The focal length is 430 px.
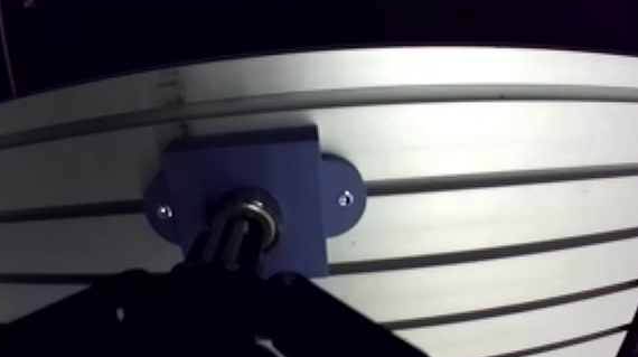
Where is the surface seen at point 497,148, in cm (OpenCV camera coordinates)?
(9.8, -1.7, 22.0)

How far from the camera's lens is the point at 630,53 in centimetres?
20.1

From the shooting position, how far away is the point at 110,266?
24.2 cm

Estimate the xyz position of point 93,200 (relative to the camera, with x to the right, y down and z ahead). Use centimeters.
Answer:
(-13.1, 1.2, 22.5)

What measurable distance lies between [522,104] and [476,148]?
0.036m

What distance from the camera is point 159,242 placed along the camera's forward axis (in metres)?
0.237

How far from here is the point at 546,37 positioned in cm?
20.1

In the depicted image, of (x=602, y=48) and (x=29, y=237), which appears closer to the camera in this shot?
(x=602, y=48)

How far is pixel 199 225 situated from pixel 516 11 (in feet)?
0.649

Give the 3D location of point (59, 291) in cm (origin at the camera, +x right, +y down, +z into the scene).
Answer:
(-18.1, 7.8, 25.2)

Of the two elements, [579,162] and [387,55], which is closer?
[387,55]

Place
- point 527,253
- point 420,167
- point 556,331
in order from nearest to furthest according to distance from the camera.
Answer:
point 420,167
point 527,253
point 556,331

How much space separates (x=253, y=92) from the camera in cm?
20.6

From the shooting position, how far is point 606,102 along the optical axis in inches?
8.31

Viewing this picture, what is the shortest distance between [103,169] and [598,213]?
0.306 meters

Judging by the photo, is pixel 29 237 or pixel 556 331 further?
pixel 556 331

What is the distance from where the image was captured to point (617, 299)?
0.891 feet

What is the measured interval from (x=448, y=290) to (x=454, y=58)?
0.142 metres

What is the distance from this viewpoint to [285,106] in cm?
21.4

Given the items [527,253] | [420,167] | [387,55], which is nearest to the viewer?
[387,55]

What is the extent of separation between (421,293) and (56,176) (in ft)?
0.767

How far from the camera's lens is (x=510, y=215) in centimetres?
23.7

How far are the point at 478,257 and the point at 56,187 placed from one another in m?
0.261
